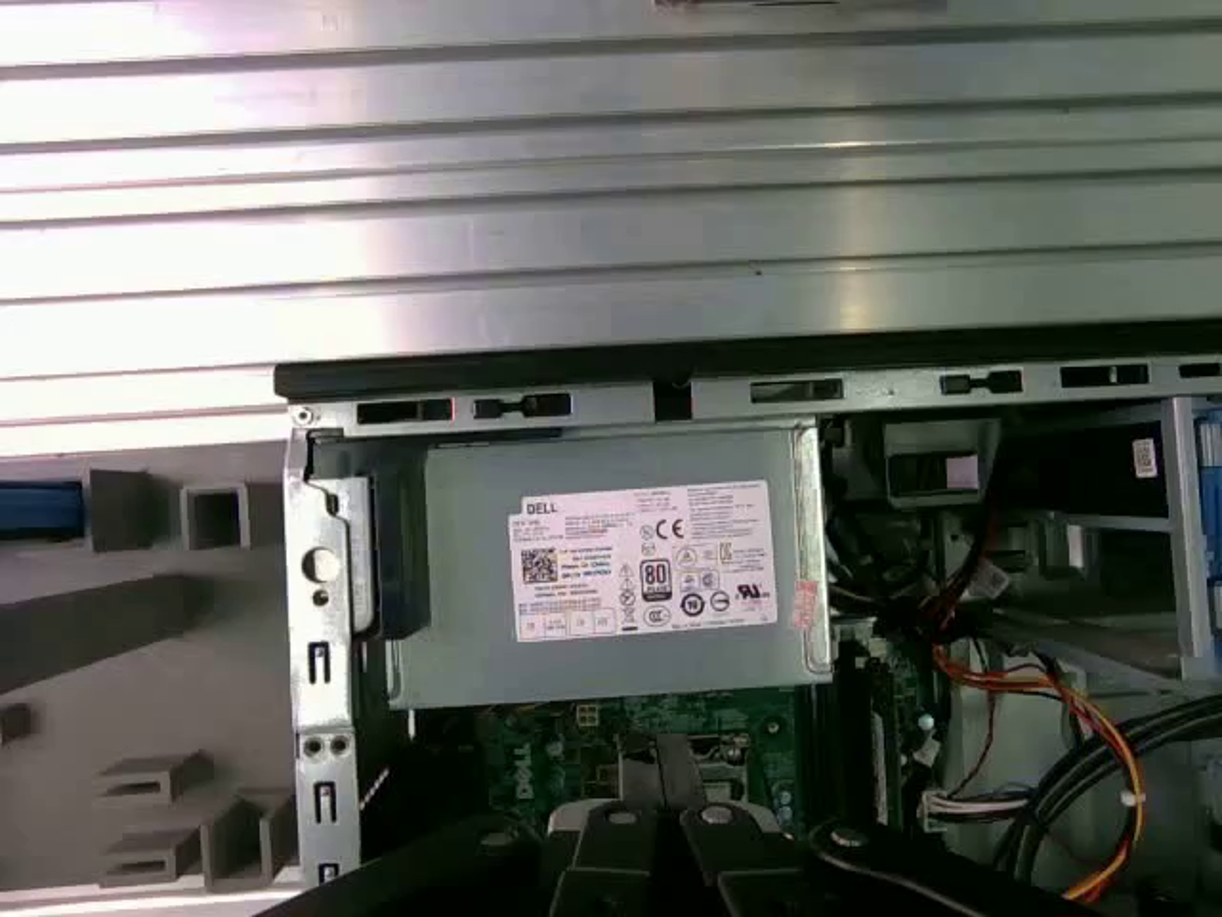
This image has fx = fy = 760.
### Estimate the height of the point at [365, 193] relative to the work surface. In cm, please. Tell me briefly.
Its height is 0.0 cm.

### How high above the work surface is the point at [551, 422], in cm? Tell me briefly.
Its height is 16.6 cm.

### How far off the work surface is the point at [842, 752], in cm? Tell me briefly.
It's 2.1 cm up.

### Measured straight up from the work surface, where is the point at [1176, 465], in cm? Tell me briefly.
Its height is 15.9 cm.

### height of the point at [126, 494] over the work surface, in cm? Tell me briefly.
It's 1.8 cm up.

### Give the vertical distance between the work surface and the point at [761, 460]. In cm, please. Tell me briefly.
Its height is 15.7 cm.

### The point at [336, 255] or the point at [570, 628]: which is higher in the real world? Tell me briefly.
It's the point at [570, 628].

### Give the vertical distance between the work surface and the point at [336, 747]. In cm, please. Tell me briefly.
Its height is 16.9 cm.

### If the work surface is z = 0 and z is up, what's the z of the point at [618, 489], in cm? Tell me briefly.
It's 15.6 cm up.

